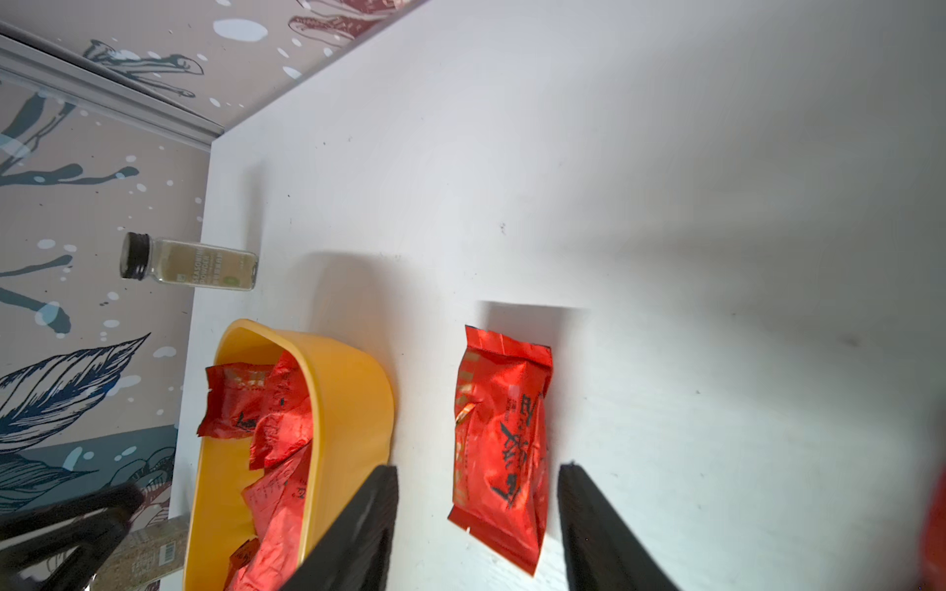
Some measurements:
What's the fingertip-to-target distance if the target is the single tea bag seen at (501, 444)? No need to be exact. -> 72 mm
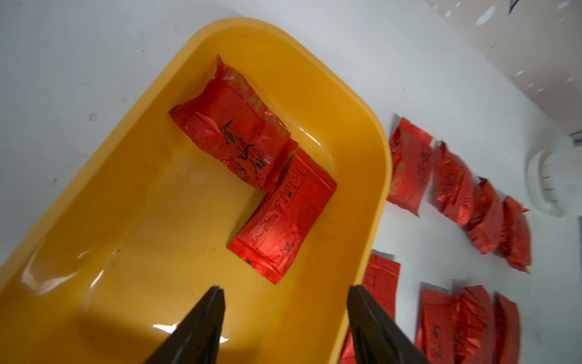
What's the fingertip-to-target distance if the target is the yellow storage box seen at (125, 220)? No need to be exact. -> 125 mm
